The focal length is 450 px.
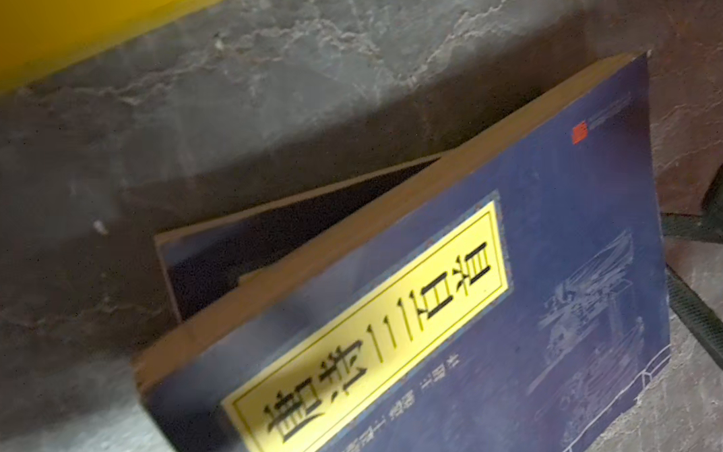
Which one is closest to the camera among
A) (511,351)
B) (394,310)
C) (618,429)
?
(394,310)

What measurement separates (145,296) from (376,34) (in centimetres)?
10.0

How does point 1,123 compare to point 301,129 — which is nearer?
point 1,123

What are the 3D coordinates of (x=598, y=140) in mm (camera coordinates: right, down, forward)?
(80, -26, 161)

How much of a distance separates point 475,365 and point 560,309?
4.1 centimetres

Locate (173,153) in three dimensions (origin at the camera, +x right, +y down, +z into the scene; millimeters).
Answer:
(-49, -17, 119)

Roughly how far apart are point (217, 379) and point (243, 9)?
0.091 meters

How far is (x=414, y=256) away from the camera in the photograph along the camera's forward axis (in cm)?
12.6

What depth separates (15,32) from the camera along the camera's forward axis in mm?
94

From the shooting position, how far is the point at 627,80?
0.166 m

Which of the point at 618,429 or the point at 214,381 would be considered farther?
the point at 618,429

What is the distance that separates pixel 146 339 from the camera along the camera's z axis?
118mm

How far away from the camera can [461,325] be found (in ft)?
0.454

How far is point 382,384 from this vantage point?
0.125 m

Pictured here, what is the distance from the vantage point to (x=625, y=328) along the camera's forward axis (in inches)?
7.25

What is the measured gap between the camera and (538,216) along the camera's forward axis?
0.494ft

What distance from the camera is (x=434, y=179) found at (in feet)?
0.444

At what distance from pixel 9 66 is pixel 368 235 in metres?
0.086

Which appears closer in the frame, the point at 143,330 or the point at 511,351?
the point at 143,330

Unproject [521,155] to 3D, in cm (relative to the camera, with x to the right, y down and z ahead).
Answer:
(4.8, -1.9, 14.3)

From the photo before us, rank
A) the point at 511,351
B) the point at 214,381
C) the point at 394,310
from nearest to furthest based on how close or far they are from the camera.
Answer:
the point at 214,381 → the point at 394,310 → the point at 511,351

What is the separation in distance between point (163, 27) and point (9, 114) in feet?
0.133

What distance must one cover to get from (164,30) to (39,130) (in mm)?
38
